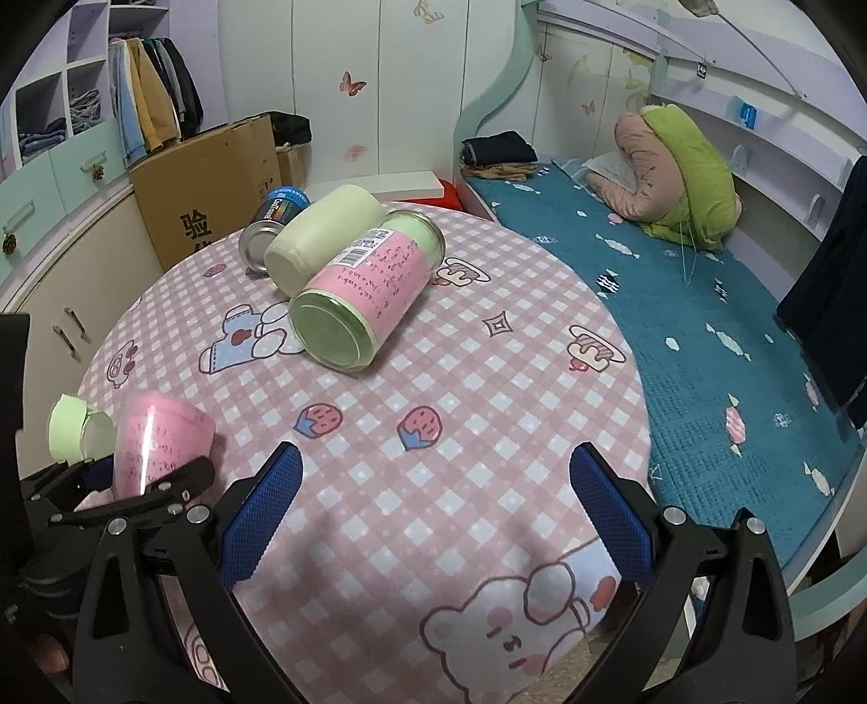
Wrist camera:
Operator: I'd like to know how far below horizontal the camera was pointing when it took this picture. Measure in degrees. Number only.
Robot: 47
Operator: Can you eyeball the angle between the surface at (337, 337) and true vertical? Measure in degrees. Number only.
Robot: 3
